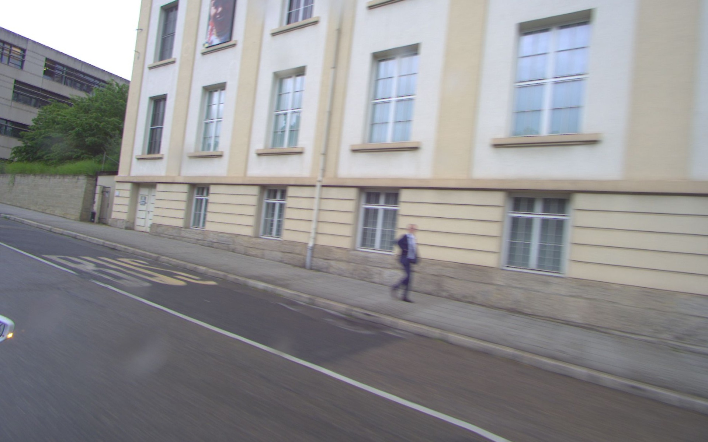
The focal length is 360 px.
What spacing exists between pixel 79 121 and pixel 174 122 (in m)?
15.0

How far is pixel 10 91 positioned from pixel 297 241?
48.3 meters

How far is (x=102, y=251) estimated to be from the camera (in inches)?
455

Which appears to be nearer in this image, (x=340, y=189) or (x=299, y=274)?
(x=299, y=274)

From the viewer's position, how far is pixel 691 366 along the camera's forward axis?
620cm

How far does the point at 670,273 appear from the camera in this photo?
7598 millimetres

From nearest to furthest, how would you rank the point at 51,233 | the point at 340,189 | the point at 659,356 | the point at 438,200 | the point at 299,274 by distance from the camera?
the point at 659,356
the point at 438,200
the point at 299,274
the point at 340,189
the point at 51,233

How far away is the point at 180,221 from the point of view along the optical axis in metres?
16.6

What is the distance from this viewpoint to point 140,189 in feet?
63.6

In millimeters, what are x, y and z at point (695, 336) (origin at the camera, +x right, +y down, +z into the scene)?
(6759, 2023, 7236)

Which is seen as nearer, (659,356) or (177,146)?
(659,356)

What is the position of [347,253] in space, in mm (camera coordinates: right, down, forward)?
(-243, 703, 11665)

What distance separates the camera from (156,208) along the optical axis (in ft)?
58.2

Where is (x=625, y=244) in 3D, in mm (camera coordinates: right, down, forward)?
(5953, 278, 8022)

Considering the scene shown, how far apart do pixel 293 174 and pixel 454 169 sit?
236 inches

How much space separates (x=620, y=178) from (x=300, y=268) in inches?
362

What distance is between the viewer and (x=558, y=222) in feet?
30.1

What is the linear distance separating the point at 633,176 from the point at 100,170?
25758 mm

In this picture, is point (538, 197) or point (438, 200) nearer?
point (538, 197)

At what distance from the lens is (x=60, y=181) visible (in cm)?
2267

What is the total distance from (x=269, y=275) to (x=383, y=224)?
12.8 feet

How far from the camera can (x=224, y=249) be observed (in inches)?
584

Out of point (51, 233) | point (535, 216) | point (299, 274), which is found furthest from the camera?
point (51, 233)
